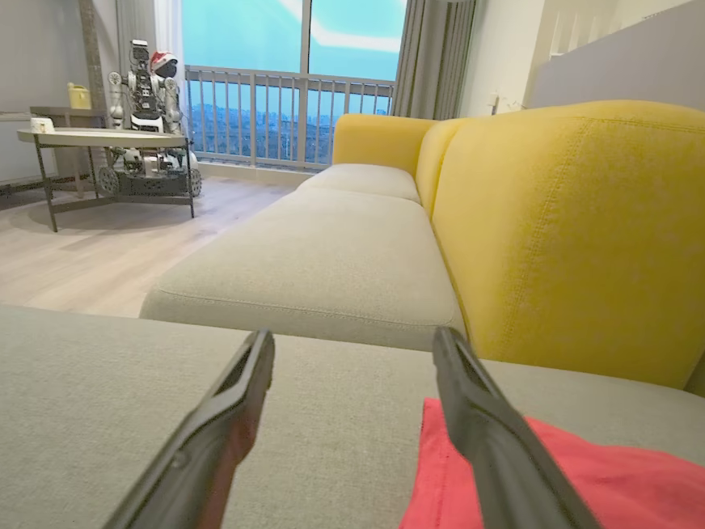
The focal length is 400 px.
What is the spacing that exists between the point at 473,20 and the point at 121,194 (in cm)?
298.4

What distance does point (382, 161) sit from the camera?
2896 mm

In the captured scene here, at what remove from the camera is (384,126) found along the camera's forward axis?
2.841 metres

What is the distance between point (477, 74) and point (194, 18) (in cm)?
274.3

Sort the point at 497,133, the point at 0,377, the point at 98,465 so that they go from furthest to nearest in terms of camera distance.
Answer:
the point at 497,133
the point at 0,377
the point at 98,465

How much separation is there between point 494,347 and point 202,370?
1.418 ft

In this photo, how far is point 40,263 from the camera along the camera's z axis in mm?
1581

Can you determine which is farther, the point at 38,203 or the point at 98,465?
the point at 38,203

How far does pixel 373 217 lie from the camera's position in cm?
122.9

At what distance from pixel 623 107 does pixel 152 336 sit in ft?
2.103

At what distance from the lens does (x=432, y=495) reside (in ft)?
0.677

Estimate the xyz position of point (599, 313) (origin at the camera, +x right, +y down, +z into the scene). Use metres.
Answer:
(0.336, 0.067, 0.539)

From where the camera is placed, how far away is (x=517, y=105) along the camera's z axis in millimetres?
1809

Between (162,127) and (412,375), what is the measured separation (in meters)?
3.012

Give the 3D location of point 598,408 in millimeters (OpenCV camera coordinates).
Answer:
(248, 145, 387)

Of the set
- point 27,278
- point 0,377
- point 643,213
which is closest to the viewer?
point 0,377

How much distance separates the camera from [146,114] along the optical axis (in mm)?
2795

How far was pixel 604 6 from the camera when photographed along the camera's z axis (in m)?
1.579

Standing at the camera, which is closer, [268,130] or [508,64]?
[508,64]

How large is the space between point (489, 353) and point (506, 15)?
7.436 feet

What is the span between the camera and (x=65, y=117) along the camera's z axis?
105.38 inches

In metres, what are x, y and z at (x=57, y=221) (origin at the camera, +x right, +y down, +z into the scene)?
(-1.599, -0.235, 2.150)

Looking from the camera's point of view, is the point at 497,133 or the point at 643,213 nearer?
the point at 643,213
